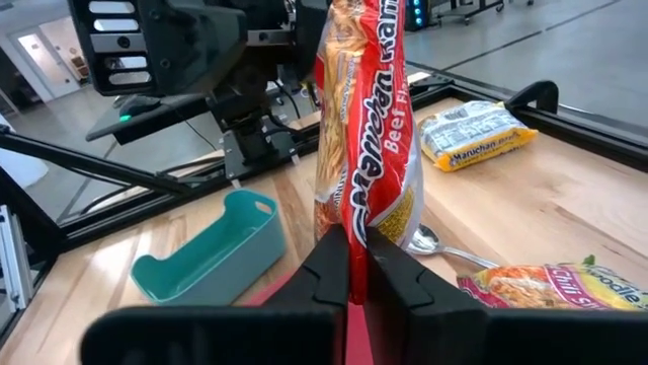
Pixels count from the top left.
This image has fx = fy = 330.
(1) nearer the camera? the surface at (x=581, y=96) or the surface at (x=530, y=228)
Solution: The surface at (x=530, y=228)
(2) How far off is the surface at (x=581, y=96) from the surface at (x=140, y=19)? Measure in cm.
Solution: 269.1 centimeters
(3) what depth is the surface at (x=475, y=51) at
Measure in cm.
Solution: 335.8 centimeters
